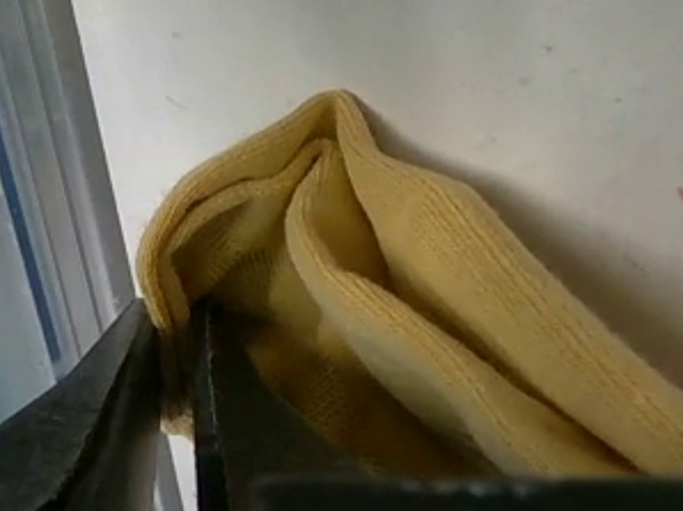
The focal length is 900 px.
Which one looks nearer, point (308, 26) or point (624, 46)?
point (624, 46)

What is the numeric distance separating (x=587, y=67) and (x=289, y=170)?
45 millimetres

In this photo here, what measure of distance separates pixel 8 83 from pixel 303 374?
17.3 cm

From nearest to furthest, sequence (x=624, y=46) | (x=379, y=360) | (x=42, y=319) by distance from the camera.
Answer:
(x=624, y=46)
(x=379, y=360)
(x=42, y=319)

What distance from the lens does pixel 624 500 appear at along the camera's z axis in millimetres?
36

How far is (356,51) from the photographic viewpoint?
0.403 ft

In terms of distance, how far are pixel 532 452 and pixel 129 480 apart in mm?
50

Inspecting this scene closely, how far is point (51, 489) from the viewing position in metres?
0.075

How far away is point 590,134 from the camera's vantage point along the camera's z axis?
0.319 ft

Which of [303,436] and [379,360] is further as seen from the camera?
[379,360]

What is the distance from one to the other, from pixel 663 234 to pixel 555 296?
12 millimetres

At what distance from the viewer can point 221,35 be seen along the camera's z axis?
150mm

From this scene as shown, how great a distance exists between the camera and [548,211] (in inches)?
4.18

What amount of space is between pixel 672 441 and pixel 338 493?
0.187 feet

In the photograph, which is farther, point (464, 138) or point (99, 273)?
point (99, 273)

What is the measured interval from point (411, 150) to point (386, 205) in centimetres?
1.2

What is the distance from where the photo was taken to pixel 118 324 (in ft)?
0.423

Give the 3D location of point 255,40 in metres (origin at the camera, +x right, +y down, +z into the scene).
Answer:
(-0.014, -0.034, 0.142)

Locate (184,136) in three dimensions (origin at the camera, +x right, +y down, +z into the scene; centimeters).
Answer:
(-3.1, -2.4, 17.5)

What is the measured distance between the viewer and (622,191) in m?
0.097

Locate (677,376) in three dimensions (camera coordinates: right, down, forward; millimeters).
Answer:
(35, 13, 100)

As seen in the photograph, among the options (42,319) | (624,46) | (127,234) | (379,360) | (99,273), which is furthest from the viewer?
(42,319)

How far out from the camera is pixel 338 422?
4.80 inches
